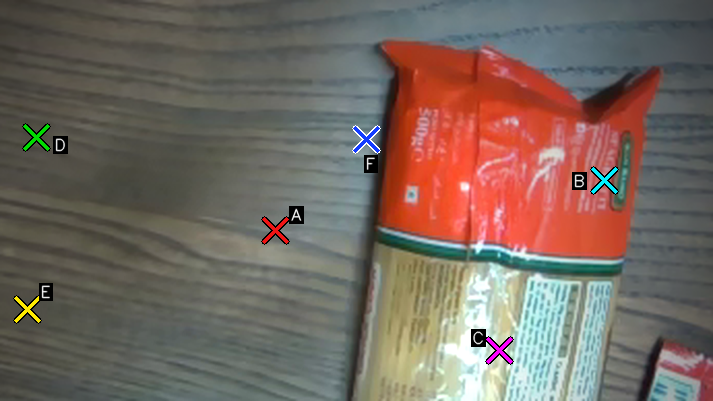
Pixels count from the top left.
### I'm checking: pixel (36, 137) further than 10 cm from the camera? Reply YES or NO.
YES

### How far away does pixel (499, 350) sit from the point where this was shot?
21.7 cm

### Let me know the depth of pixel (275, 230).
24.7 cm

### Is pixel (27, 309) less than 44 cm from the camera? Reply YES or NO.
YES

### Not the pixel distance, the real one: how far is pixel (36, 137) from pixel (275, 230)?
9.5 cm

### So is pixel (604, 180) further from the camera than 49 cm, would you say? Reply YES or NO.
NO

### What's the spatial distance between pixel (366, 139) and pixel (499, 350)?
8.6 cm

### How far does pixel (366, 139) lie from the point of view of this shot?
24.4 cm

